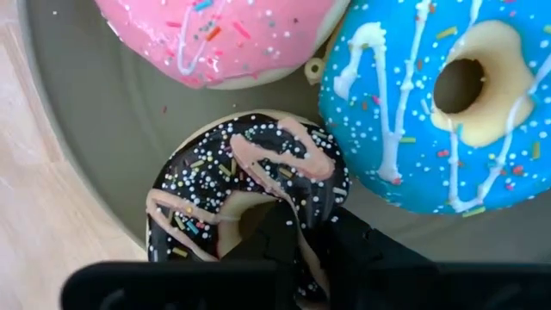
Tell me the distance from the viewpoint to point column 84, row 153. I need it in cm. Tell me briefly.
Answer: Around 12.1 cm.
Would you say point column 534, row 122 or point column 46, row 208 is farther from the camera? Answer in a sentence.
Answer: I'd go with point column 46, row 208.
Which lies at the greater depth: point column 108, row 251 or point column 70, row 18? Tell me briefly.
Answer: Point column 108, row 251, by depth.
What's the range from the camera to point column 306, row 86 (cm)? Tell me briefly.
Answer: 10.2 cm from the camera.
